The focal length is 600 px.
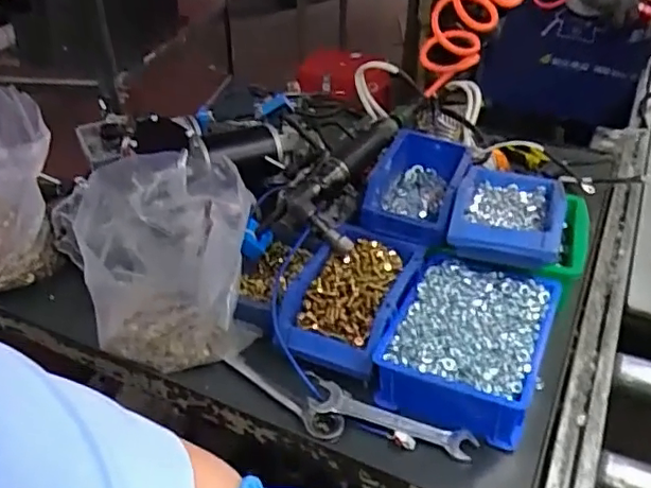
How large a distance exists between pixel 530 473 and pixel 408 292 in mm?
209

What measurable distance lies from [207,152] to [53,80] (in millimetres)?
1631

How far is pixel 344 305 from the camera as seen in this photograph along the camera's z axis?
64.3 centimetres

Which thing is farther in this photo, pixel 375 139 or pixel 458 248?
pixel 375 139

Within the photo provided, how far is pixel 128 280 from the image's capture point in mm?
661

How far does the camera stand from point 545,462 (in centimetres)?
55.9

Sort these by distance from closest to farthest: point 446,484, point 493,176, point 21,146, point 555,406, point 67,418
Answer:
1. point 67,418
2. point 446,484
3. point 555,406
4. point 21,146
5. point 493,176

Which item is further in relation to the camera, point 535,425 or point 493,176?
point 493,176

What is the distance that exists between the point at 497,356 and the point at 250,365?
0.26 m

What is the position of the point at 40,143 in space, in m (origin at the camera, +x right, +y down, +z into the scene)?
(-0.351, -0.123, 0.742)

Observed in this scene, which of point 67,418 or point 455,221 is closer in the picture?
point 67,418

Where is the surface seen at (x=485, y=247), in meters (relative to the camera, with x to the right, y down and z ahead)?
(0.171, 0.004, 0.644)

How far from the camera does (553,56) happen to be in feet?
4.87

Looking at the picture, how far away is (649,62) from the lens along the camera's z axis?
1.44 meters

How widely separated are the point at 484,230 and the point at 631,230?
0.40 meters

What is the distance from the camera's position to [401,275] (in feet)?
2.18

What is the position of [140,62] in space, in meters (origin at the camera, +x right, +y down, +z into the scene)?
(-0.726, -0.714, 2.365)

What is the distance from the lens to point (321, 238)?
73.7cm

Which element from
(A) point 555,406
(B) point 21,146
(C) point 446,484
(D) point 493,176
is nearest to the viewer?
(C) point 446,484

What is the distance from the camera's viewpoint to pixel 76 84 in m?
2.07

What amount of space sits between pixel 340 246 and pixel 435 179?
189 millimetres

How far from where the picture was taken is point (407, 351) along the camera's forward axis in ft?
1.90

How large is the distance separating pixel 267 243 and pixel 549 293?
32.9 cm
